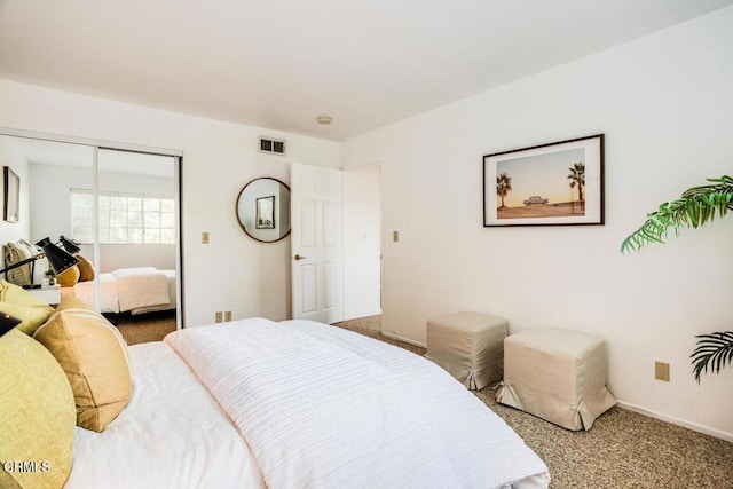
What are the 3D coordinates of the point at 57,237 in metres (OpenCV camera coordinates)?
(-2.64, -0.06, 3.18)

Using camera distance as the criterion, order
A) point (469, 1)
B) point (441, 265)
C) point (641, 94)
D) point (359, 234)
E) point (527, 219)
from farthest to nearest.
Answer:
1. point (359, 234)
2. point (441, 265)
3. point (527, 219)
4. point (641, 94)
5. point (469, 1)

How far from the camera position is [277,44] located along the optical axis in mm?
2408

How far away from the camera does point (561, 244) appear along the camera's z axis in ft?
9.04

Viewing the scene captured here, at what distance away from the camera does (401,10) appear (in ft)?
6.79

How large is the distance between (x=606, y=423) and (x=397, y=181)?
2776mm

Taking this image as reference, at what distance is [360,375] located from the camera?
4.55 ft

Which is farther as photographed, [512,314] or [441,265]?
[441,265]

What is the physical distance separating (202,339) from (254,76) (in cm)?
207

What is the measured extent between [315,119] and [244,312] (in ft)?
7.44

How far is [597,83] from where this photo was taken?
2.55 meters

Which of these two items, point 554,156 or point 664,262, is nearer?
point 664,262

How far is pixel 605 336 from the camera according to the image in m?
2.53

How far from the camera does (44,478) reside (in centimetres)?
88

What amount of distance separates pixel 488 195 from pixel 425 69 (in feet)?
3.81

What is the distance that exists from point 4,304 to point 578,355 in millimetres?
2726

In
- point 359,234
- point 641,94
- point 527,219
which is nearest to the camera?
point 641,94

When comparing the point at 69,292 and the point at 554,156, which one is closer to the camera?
the point at 554,156

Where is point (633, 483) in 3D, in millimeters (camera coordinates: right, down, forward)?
(1242, 1111, 1727)

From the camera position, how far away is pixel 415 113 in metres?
3.80

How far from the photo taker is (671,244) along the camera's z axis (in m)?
2.26

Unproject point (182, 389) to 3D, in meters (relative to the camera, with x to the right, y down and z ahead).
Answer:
(-0.71, 0.56, 1.44)

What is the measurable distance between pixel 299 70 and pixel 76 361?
7.76ft
